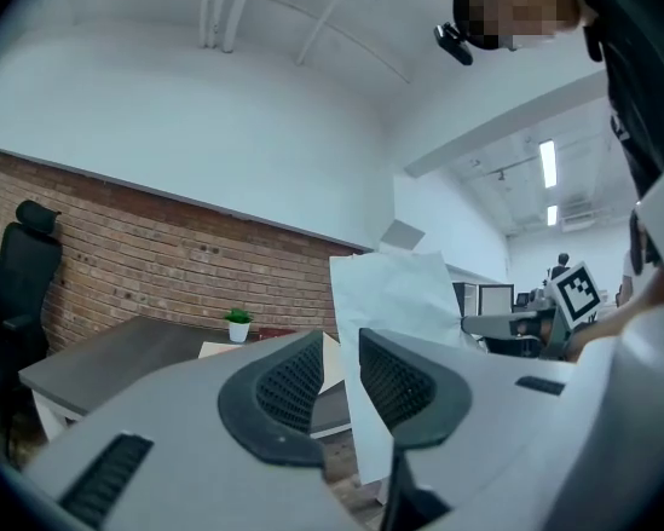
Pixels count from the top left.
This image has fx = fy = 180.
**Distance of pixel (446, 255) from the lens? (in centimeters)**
197.1 cm

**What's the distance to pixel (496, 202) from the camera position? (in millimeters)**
2874 mm

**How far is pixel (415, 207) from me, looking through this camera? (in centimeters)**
138.6 cm

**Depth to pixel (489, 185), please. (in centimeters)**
244.8 cm

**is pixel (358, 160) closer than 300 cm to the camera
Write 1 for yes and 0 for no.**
1

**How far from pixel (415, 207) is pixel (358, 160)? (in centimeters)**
63.8 cm

